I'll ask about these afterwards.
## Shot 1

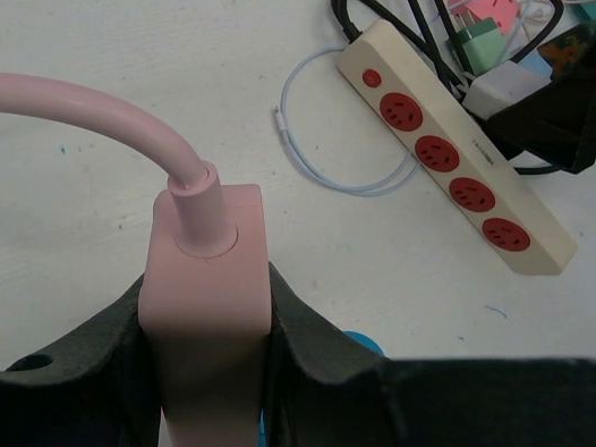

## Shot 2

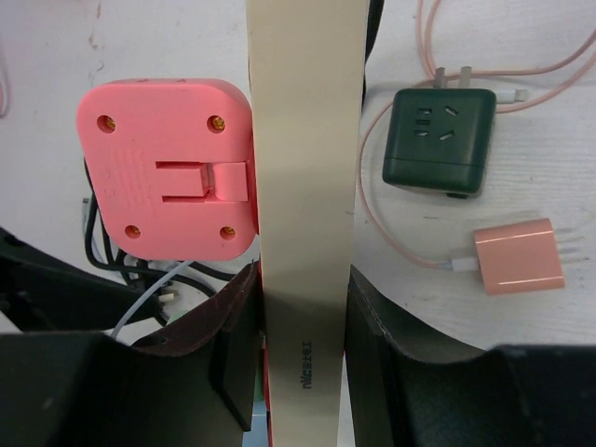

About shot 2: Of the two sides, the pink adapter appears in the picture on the left.
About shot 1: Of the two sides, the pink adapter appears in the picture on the left.
